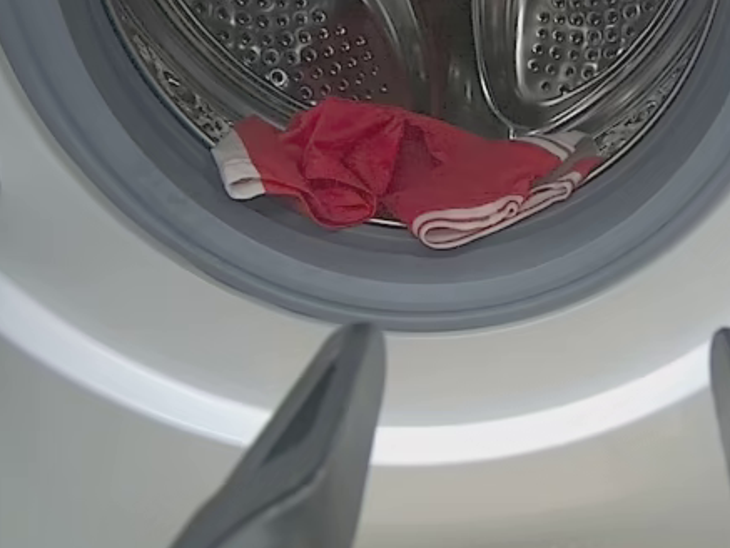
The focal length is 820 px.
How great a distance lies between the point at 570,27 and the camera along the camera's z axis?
63.7cm

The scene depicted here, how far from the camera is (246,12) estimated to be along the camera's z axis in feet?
2.34

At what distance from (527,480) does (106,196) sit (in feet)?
0.81

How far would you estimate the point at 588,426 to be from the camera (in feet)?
1.35

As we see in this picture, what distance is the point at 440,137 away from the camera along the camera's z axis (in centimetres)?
52.1

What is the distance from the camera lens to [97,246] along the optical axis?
0.39 meters

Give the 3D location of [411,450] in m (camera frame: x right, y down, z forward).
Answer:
(0.025, 0.093, 0.430)

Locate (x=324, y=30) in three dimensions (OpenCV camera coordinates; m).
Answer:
(-0.031, -0.201, 0.699)

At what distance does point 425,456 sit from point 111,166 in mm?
203

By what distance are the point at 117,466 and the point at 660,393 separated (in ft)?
0.90

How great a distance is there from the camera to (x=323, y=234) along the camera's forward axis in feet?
1.38

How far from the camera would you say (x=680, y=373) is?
399 mm

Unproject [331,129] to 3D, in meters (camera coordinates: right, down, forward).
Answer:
(-0.017, -0.080, 0.473)

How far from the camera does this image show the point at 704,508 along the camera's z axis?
44.1 centimetres

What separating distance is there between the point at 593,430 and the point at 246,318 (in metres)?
0.18

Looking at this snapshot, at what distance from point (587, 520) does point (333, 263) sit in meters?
0.21

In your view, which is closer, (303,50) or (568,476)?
(568,476)

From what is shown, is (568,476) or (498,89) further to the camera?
(498,89)

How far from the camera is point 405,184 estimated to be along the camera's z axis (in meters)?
0.49

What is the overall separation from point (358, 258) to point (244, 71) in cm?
38.2
